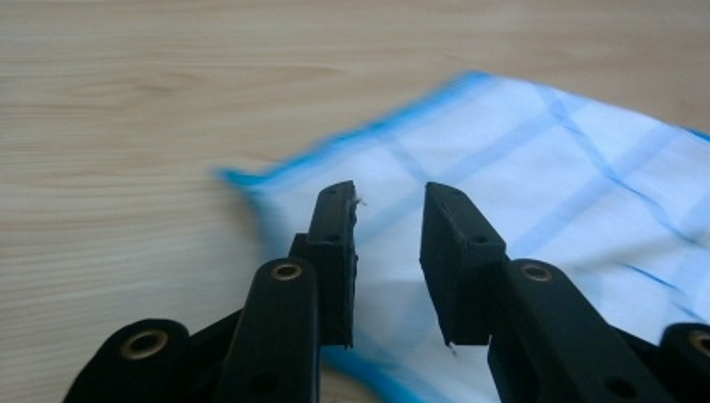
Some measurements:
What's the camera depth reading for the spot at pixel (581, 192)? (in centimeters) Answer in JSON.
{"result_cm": 19.5}
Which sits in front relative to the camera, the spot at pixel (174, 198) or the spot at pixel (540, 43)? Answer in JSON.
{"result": "spot at pixel (174, 198)"}
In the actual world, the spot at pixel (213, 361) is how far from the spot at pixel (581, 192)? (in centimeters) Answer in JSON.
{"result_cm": 19.9}
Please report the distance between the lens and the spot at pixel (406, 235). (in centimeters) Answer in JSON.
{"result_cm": 16.1}
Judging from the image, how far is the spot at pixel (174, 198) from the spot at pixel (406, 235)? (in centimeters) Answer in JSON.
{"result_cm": 9.8}
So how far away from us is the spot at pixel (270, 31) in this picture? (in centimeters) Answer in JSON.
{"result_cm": 21.3}
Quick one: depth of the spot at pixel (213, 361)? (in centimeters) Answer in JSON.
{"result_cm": 6.4}
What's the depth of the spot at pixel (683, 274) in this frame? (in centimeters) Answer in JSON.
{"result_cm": 18.0}
